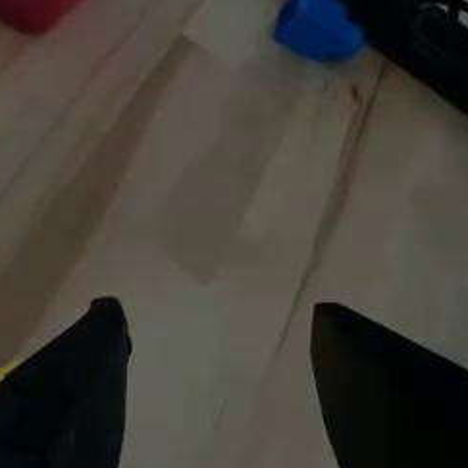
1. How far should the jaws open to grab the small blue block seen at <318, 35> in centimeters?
4.4 cm.
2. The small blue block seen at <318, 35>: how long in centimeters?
6.2 cm.
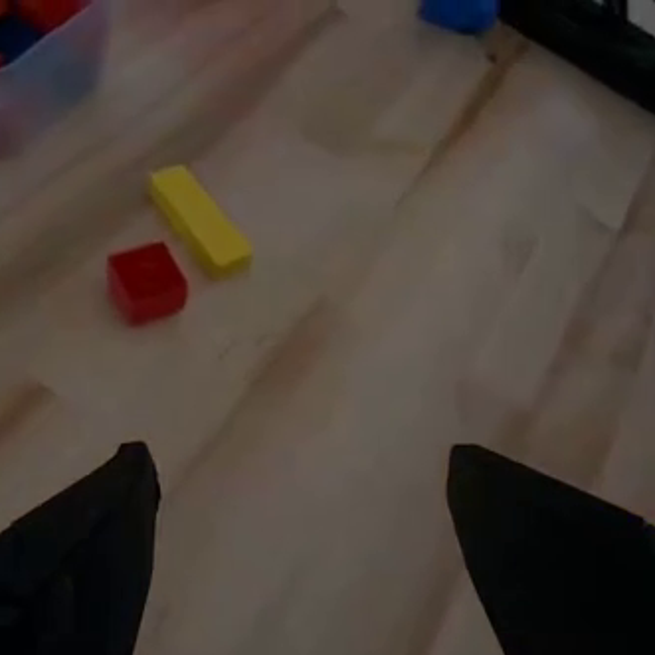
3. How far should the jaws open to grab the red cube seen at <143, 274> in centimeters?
3.6 cm.
